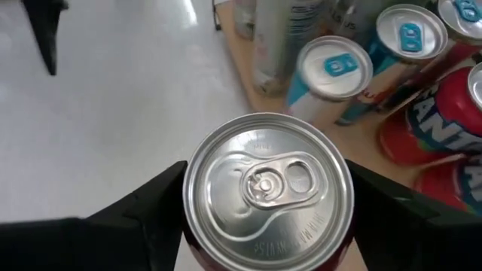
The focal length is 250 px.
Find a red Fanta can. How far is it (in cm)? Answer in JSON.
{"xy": [431, 131], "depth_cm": 21.1}
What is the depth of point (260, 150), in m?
0.090
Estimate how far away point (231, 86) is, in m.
0.385
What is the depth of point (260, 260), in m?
0.076
